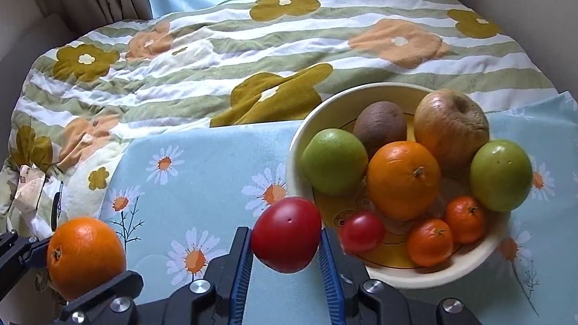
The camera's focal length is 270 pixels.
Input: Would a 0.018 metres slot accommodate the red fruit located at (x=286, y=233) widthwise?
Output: No
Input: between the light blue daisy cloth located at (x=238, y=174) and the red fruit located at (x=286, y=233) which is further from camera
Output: The light blue daisy cloth
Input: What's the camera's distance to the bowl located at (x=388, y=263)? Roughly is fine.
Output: Approx. 18 centimetres
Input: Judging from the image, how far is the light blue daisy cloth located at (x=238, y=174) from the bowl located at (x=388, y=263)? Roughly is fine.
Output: Approx. 17 centimetres
